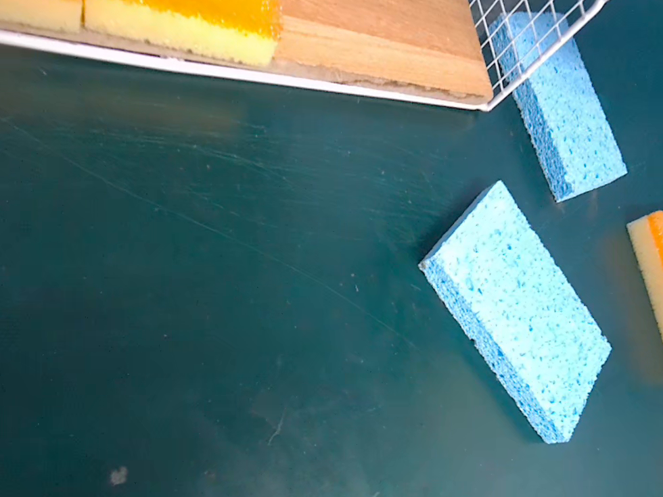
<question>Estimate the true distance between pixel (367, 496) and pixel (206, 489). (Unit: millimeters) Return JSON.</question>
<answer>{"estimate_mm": 67}</answer>
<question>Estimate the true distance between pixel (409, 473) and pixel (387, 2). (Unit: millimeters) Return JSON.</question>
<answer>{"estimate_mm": 221}</answer>
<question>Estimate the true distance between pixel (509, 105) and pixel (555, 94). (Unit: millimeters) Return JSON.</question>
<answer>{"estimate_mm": 31}</answer>
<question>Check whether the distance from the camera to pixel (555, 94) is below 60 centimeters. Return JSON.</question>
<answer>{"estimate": true}</answer>
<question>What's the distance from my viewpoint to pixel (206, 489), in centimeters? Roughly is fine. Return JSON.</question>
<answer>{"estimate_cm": 15}</answer>
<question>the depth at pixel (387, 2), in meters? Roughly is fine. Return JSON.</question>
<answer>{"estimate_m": 0.26}</answer>
